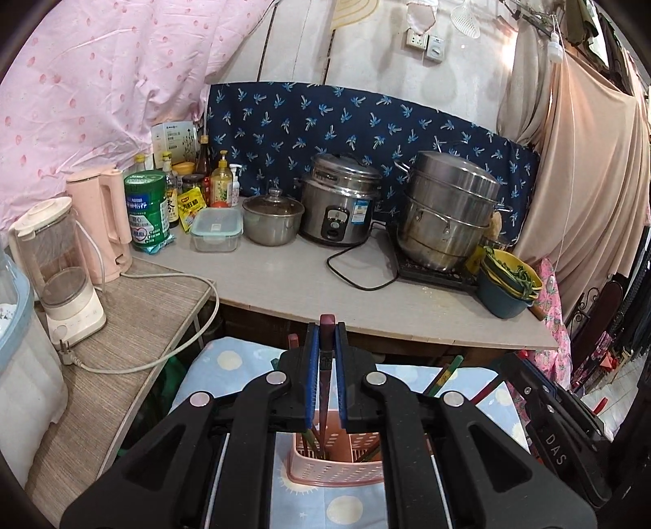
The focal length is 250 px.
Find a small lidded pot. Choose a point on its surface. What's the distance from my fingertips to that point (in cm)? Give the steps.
Where the fingertips would meet: at (325, 329), depth ≈ 13.1 cm
Small lidded pot: at (273, 218), depth ≈ 67.5 cm
Forward = object depth − fingertip depth = 67.5 − 13.1 = 54.4 cm
Right of the fingertips ≈ -14.7 cm
Down from the fingertips ≈ -16.1 cm
Straight-line distance = √(forward² + right² + down²) = √(54.4² + (-14.7)² + (-16.1)²) = 58.6 cm
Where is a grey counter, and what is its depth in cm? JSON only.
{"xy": [309, 285], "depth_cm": 60.3}
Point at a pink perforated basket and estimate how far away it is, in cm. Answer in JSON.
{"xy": [338, 468], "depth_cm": 19.6}
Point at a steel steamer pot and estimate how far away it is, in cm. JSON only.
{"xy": [448, 216], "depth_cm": 59.9}
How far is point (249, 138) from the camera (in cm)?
90.0
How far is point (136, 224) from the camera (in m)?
0.510
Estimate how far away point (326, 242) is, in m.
0.775
